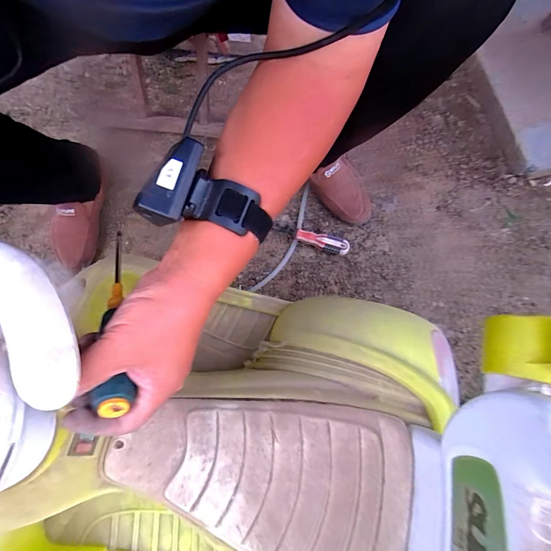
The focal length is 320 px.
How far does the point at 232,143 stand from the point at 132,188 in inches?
21.10

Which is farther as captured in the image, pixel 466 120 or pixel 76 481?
pixel 466 120

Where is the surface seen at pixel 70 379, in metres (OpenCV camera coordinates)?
(-0.127, 0.063, 0.197)

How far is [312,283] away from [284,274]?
62 millimetres

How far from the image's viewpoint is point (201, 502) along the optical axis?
0.327m

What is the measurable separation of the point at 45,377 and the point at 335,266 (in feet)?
1.813

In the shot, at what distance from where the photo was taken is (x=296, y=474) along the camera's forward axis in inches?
13.05

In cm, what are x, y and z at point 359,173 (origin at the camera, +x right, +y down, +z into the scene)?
(18.4, -22.5, 70.5)

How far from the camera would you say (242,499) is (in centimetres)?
32.6

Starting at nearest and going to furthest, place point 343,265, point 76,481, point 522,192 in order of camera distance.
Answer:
point 76,481 → point 343,265 → point 522,192

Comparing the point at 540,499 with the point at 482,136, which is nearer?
the point at 540,499

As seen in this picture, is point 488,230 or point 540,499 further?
point 488,230

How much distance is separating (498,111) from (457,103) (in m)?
0.094

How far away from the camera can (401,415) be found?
0.367 meters

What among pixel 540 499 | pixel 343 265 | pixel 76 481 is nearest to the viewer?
pixel 540 499

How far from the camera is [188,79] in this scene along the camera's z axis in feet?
2.487

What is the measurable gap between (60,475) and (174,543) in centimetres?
27.9

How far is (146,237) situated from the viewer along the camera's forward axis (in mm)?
668

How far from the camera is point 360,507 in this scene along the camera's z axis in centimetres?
32.6

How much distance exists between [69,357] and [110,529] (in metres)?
0.422

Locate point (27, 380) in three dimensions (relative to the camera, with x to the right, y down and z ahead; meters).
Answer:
(-0.150, 0.062, 0.191)

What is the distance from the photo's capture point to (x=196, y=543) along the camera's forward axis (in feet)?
1.546

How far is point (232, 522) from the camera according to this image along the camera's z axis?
12.66 inches
